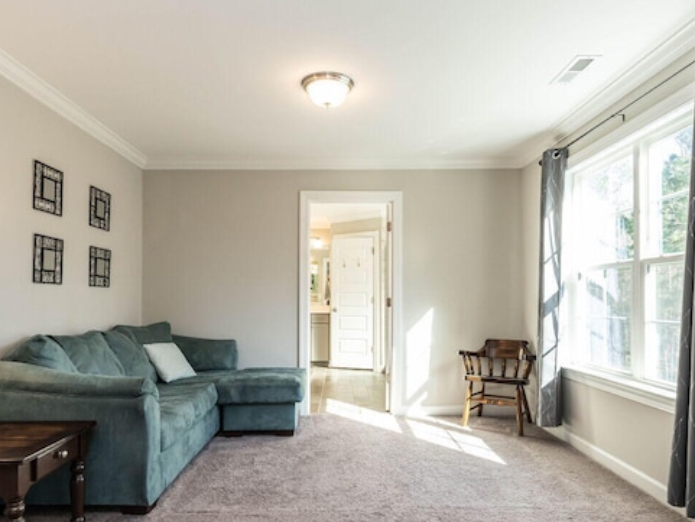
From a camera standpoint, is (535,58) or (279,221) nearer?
(535,58)

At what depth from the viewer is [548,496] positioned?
2.93 m

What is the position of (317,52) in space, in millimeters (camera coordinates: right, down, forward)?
(-171, -1161, 2890)

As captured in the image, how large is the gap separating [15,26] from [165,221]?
2.61 metres

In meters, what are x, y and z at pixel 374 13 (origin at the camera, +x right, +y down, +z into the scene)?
(0.13, -1.19, 2.51)

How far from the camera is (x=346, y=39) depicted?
2.75 metres

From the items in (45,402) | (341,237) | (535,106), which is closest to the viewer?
(45,402)

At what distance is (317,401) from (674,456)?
3.68 metres

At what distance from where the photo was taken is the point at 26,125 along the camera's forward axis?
3.19 m

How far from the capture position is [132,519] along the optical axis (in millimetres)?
2569

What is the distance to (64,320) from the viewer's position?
3.60 metres

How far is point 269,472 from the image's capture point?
3296 millimetres

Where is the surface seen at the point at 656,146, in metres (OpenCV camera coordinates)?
(1.87, -0.69, 3.14)

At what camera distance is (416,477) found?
10.6 feet

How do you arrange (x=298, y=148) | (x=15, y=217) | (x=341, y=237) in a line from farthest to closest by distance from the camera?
(x=341, y=237), (x=298, y=148), (x=15, y=217)

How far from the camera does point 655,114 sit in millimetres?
2980

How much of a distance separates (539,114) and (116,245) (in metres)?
3.67

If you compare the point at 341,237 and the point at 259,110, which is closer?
the point at 259,110

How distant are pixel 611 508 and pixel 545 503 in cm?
34

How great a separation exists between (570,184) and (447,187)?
50.2 inches

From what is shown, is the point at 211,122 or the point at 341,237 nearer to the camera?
the point at 211,122

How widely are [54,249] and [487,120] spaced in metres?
3.30

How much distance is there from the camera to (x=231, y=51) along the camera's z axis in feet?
9.35
